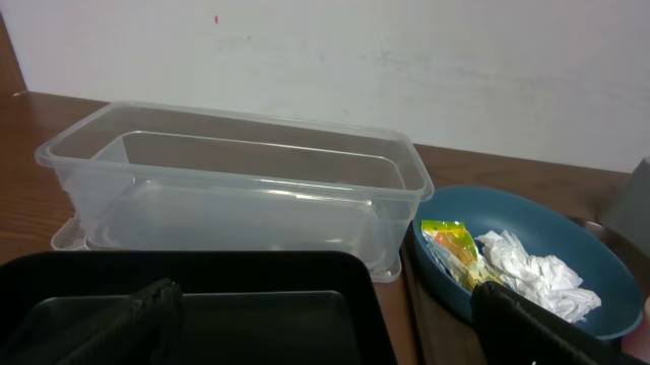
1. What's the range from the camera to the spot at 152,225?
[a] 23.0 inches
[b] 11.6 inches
b
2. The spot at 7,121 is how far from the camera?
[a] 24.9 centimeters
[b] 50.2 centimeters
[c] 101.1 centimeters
b
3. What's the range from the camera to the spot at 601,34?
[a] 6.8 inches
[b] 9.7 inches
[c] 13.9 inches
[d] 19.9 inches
d
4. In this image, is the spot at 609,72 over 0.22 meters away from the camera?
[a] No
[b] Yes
b
